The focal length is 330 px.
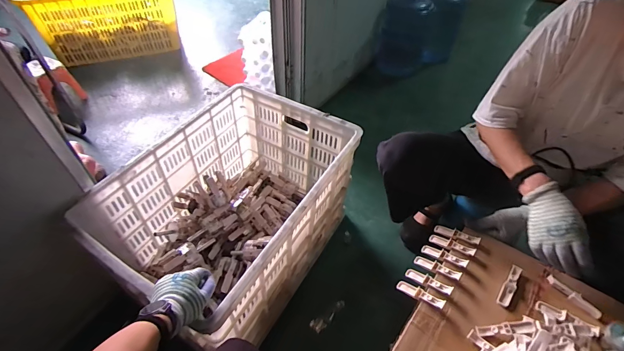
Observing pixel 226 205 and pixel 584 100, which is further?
pixel 226 205

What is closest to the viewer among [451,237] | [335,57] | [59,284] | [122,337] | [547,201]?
[122,337]

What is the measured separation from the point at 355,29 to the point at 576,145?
1.172 meters

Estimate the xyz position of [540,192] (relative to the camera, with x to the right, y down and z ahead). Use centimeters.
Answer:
(48.9, 3.7, 73.7)

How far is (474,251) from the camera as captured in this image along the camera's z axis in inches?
30.27

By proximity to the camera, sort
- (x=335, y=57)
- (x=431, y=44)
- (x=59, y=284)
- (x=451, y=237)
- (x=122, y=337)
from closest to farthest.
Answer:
(x=122, y=337)
(x=451, y=237)
(x=59, y=284)
(x=335, y=57)
(x=431, y=44)

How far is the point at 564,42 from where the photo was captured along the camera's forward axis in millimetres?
729

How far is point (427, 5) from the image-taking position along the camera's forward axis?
1.761m

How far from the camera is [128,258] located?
3.397 ft

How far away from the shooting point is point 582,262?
0.671m

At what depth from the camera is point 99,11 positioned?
5.911ft

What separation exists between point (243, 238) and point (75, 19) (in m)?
1.756

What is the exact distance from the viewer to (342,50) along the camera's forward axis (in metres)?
1.691

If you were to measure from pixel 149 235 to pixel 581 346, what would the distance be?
1.131 m

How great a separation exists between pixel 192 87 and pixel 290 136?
3.309 feet

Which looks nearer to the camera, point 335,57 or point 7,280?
point 7,280

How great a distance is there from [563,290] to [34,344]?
1.462m

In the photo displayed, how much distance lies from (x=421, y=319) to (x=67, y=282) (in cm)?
100.0

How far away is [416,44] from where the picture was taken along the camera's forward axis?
1919 mm

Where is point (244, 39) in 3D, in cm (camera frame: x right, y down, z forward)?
(-30.4, -61.1, 147.7)

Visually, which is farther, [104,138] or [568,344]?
[104,138]

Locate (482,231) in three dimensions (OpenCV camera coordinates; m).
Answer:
(0.419, 0.138, 0.839)

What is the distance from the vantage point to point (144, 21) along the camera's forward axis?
1.986m
